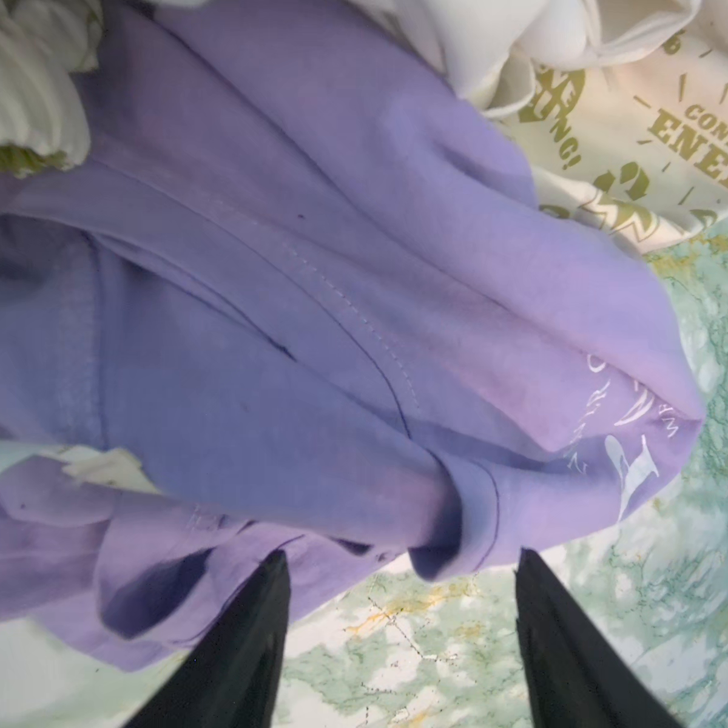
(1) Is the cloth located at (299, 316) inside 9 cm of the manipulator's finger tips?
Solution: yes
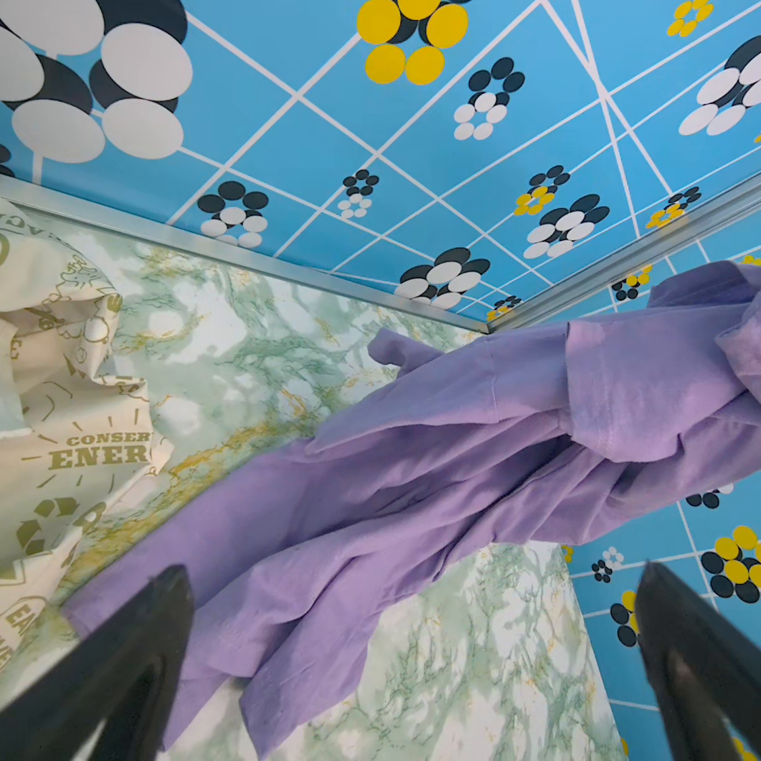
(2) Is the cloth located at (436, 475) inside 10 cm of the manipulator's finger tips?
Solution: no
